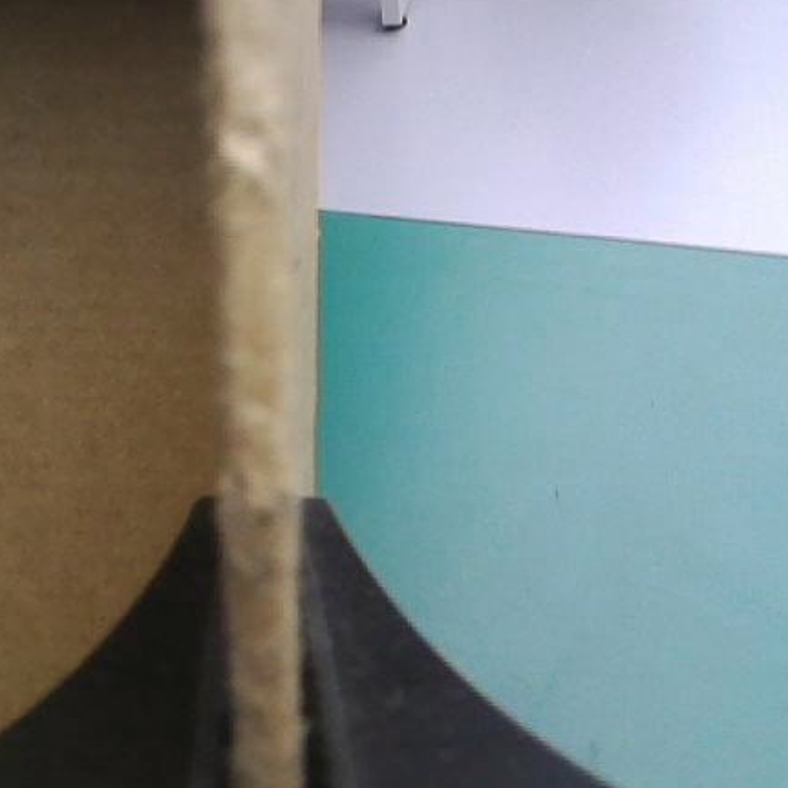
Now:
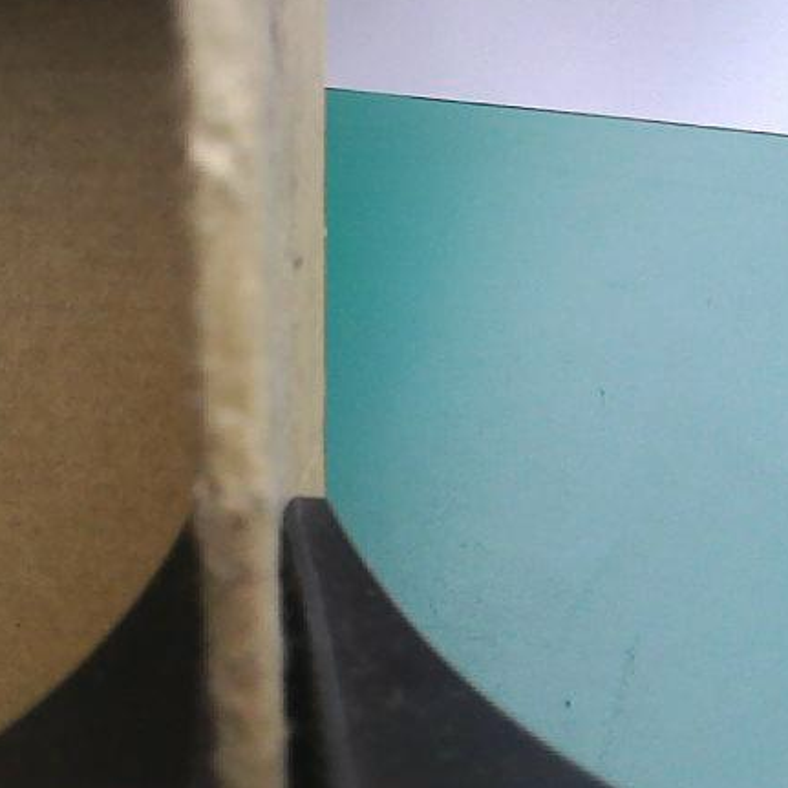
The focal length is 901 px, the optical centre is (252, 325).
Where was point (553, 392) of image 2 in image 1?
[509, 493]
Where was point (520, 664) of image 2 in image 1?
hidden
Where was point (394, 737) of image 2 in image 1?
on the gripper
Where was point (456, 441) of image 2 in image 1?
[420, 543]
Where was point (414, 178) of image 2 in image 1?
[374, 289]
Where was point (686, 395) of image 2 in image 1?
[633, 496]
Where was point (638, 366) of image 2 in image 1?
[588, 468]
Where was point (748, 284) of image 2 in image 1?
[684, 389]
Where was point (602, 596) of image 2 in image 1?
[562, 694]
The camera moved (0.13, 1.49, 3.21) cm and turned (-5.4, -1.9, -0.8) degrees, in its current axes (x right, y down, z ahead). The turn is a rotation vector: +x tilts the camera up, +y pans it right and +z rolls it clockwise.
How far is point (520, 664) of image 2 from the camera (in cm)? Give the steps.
In image 1: hidden, so can't triangulate
Depth by eye: about 45.1 cm
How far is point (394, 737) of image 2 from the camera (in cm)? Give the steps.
In image 1: it moves with the camera, so can't triangulate
Depth by eye: about 6.8 cm
